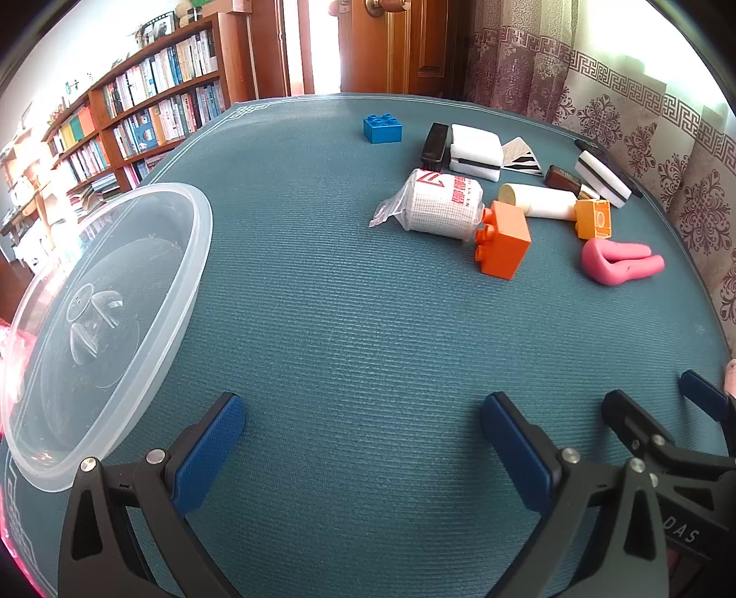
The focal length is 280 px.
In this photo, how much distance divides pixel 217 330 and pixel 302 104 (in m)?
0.428

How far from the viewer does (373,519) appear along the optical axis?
84 mm

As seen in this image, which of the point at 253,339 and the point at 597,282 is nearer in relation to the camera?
the point at 253,339

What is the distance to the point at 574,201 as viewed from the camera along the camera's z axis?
17.5 centimetres

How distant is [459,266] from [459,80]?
1.019 m

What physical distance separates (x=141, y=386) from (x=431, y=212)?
155 millimetres

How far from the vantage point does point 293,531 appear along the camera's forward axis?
0.260 feet

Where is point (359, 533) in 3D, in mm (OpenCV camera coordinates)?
(-1, 79, 80)

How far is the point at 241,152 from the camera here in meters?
0.251

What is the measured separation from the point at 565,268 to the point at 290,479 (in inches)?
7.73

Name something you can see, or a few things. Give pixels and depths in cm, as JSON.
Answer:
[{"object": "desk", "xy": [322, 322], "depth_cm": 13.0}]

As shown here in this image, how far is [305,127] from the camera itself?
0.284m

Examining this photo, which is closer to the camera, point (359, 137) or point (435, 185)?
point (435, 185)

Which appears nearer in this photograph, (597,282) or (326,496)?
(326,496)

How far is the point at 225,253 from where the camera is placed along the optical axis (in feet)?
0.518

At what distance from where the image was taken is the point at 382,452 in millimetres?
99

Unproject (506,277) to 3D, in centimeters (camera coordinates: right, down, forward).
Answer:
(8.1, -2.1, 14.3)

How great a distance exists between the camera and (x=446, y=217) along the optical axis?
141mm
